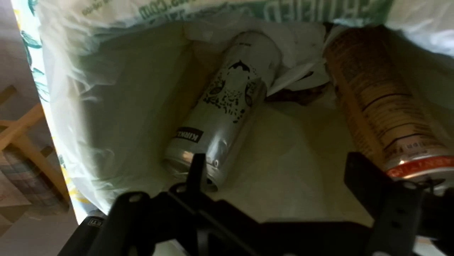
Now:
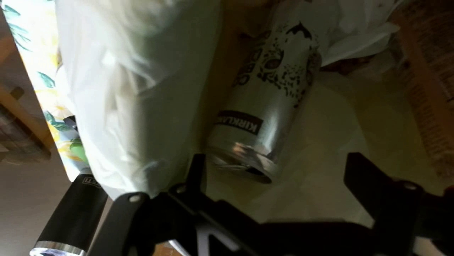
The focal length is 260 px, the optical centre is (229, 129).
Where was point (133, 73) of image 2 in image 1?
[75, 80]
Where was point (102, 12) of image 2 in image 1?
[54, 44]
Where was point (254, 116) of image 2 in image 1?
[197, 129]
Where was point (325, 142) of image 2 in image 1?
[270, 154]
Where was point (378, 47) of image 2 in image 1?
[322, 78]
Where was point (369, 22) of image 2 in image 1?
[305, 58]
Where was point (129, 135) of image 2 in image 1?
[78, 128]
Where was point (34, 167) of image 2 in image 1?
[53, 221]
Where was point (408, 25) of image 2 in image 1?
[334, 57]
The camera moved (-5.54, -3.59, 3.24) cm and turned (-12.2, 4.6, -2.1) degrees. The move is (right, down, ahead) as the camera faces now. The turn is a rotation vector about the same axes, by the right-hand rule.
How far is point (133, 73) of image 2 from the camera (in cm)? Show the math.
Match in image 1: (75, 80)
Lens distortion: small
Without the rotation = (75, 80) rotated by (12.2, -4.6, 2.1) degrees = (36, 8)
Parallax in x = 36 − 133 = -97 px
Pixels from centre = 36 − 229 = -193 px
Depth = (focal length × move right − pixels from centre × move ahead) ÷ parallax = (260 × (-5.54) − (-193) × 3.24) ÷ (-97) = (-1440.4 − (-625.32)) ÷ (-97) = -815.08 ÷ (-97) = 8.4 cm
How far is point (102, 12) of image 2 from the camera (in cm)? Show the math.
Match in image 1: (54, 44)
Lens distortion: small
Without the rotation = (54, 44) rotated by (12.2, -4.6, 2.1) degrees = (5, -40)
Parallax in x = 5 − 102 = -97 px
Pixels from centre = 5 − 229 = -224 px
Depth = (focal length × move right − pixels from centre × move ahead) ÷ parallax = (260 × (-5.54) − (-224) × 3.24) ÷ (-97) = (-1440.4 − (-725.76)) ÷ (-97) = -714.64 ÷ (-97) = 7.4 cm
